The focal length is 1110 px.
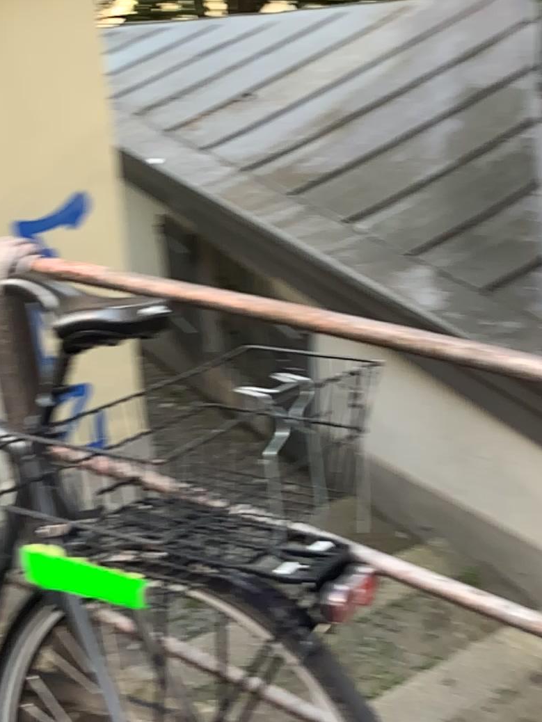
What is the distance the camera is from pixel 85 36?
15.1ft

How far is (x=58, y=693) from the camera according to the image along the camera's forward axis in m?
1.80

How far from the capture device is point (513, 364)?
1239 millimetres

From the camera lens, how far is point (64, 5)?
4479mm

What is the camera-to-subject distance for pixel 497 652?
15.5ft

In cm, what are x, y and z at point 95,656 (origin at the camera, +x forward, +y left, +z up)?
(178, 28, -46)

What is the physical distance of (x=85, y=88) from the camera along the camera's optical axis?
15.5 ft

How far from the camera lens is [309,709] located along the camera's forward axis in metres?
2.06

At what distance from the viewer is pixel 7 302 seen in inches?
64.9

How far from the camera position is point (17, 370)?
65.7 inches
